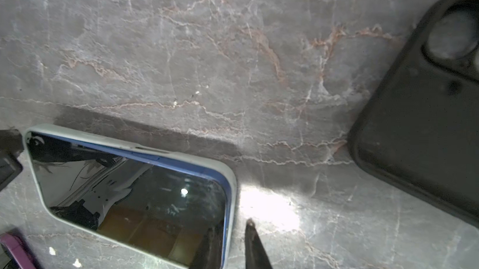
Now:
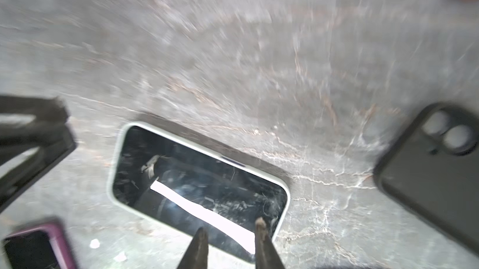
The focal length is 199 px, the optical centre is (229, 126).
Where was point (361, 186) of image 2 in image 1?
[332, 161]
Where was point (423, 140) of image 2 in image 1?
[431, 71]
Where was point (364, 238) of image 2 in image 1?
[346, 234]
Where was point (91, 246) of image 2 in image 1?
[50, 253]
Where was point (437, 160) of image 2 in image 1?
[462, 104]
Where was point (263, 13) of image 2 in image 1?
out of view
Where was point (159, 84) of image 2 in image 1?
[54, 63]
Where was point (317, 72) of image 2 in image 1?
out of view
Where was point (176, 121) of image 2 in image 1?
[84, 106]
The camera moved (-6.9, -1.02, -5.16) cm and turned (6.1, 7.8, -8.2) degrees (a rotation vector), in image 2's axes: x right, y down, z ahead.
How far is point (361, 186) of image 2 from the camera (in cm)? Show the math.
In image 1: (332, 161)
Lens distortion: small
With the camera's turn undone = (332, 161) rotated by (-6.1, -7.8, 8.2) degrees = (295, 193)
Parallax in x = 295 - 361 = -66 px
Pixels from centre = 295 - 229 = 66 px
Depth = (focal length * move right - pixels from centre * move ahead) / parallax = (199 * (-6.9) - 66 * (-5.16)) / (-66) = (-1373.1 - (-340.56)) / (-66) = -1032.54 / (-66) = 15.6 cm
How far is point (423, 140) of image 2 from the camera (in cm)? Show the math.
In image 1: (431, 71)
Lens distortion: small
With the camera's turn undone = (431, 71) rotated by (-6.1, -7.8, 8.2) degrees = (384, 122)
Parallax in x = 384 - 423 = -39 px
Pixels from centre = 384 - 229 = 155 px
Depth = (focal length * move right - pixels from centre * move ahead) / parallax = (199 * (-6.9) - 155 * (-5.16)) / (-39) = (-1373.1 - (-799.8)) / (-39) = -573.3 / (-39) = 14.7 cm
